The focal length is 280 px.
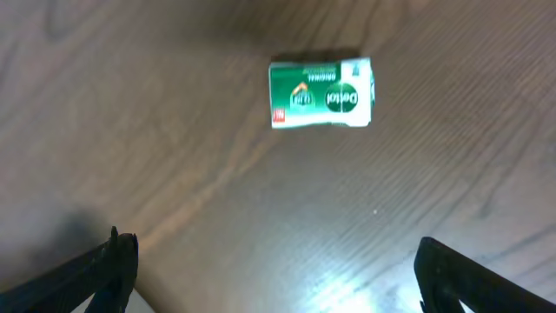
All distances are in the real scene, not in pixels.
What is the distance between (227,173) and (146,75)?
0.14 m

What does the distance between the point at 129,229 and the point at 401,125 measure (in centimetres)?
30.5

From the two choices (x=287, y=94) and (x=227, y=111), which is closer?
(x=287, y=94)

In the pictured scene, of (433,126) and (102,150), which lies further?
(102,150)

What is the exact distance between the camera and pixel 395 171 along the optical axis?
0.26 m

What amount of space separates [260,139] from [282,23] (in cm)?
11.4

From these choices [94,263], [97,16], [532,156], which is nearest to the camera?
[94,263]

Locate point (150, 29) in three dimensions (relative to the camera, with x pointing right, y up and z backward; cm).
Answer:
(-13.0, 13.0, -29.1)

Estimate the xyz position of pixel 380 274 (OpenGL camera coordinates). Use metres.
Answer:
(0.102, -0.115, -0.272)

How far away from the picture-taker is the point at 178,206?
0.30 metres

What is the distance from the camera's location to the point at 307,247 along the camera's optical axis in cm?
28.1

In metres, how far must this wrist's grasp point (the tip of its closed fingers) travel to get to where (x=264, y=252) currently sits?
0.20

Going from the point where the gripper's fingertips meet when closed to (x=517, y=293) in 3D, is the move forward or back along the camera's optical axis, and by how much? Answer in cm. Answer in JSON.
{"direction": "back", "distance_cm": 3.6}

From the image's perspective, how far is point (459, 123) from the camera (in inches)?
9.88

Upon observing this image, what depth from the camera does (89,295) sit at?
0.07 metres

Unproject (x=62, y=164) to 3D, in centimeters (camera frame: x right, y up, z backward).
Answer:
(-24.3, -1.1, -32.0)

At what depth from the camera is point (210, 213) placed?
295 millimetres

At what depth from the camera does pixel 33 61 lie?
31.6cm

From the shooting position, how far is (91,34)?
30.2 cm

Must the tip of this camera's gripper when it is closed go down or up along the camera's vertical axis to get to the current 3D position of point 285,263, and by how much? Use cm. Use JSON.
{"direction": "down", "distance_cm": 7.5}

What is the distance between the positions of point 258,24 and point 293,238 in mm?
213

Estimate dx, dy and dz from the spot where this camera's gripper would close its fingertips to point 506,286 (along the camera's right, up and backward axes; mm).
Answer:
(52, 6, 33)

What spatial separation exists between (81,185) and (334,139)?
0.938 feet

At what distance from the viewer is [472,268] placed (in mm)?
70

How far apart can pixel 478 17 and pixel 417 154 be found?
0.420ft

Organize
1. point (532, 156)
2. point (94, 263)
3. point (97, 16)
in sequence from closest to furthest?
1. point (94, 263)
2. point (532, 156)
3. point (97, 16)

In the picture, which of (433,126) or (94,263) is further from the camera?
(433,126)
